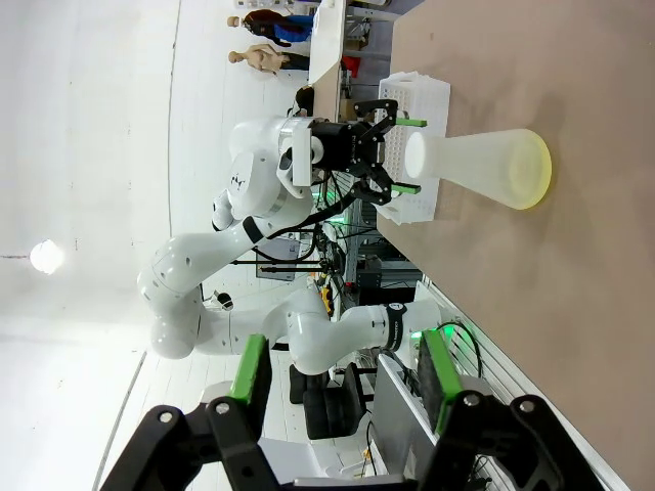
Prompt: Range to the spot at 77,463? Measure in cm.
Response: About 207.5 centimetres.

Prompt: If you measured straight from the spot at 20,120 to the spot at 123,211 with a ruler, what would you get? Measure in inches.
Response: About 75.5 inches.

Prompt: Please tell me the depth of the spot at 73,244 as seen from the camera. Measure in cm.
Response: About 392.5 centimetres.

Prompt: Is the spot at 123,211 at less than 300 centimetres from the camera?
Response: No.

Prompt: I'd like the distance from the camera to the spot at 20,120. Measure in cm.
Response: About 322.3 centimetres.

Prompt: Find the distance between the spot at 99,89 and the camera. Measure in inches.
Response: About 135.6 inches.

